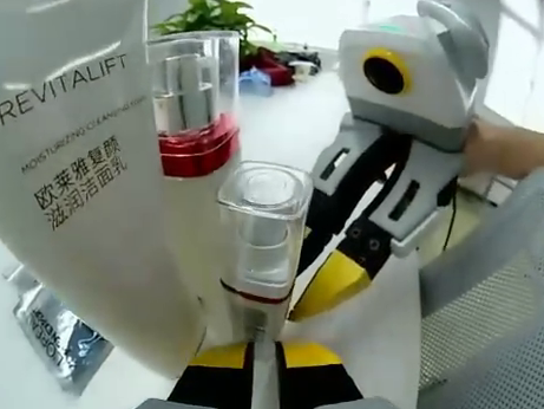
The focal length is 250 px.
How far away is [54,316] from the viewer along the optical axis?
130 mm

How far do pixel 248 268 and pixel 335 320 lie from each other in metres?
0.118

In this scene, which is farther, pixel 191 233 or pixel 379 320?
pixel 379 320

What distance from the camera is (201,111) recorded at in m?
0.079

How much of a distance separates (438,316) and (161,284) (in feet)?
0.726

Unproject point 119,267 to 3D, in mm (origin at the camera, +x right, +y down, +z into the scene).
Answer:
(-40, 16, 56)

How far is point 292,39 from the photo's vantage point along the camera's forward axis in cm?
175.7

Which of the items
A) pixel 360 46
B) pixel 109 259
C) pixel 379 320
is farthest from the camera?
pixel 379 320

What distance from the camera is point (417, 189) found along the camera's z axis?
0.384 ft

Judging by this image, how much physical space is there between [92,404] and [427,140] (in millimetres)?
264

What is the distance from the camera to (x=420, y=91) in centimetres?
9.5

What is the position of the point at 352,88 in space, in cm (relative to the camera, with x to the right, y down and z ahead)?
(4.7, -6.9, 13.0)

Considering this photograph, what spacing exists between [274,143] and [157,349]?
35.2 cm

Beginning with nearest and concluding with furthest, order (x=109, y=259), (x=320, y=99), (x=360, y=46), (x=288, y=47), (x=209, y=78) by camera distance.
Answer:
(x=109, y=259)
(x=209, y=78)
(x=360, y=46)
(x=320, y=99)
(x=288, y=47)

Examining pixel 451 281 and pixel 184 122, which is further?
pixel 451 281

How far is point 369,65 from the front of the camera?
103 millimetres

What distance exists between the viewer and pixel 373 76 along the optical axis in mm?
107

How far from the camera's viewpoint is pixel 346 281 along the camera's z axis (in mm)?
114

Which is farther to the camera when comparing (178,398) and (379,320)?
(379,320)

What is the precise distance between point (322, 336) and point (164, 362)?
0.109m

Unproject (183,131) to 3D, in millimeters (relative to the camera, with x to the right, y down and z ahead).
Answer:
(-29, -25, 78)

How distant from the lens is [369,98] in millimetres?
127

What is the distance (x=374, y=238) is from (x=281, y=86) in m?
0.790
